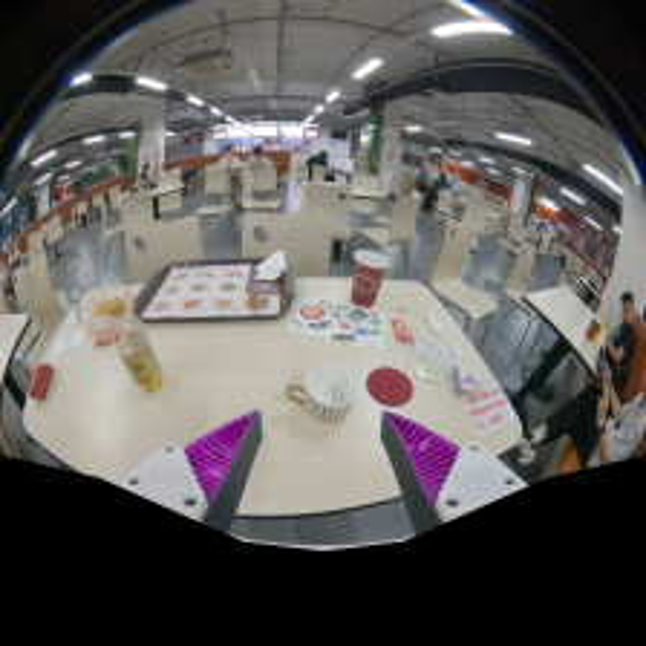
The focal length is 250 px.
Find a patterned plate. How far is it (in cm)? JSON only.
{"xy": [335, 324], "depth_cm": 56.8}
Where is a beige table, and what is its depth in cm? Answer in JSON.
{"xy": [174, 419], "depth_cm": 33.1}
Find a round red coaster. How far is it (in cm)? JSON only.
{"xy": [390, 385], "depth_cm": 44.5}
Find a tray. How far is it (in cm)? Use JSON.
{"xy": [211, 289], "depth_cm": 61.5}
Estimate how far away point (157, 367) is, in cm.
35.6
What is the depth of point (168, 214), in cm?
360.3
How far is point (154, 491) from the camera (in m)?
0.05
